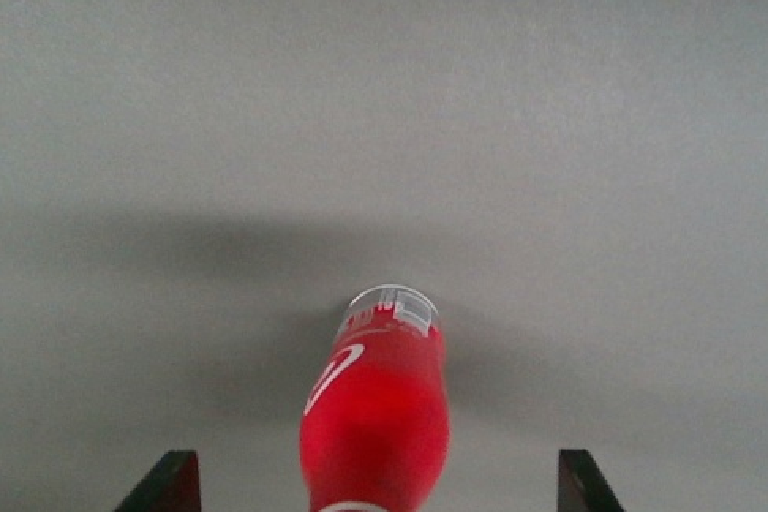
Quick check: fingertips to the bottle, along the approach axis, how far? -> Looks like 1.1 centimetres.
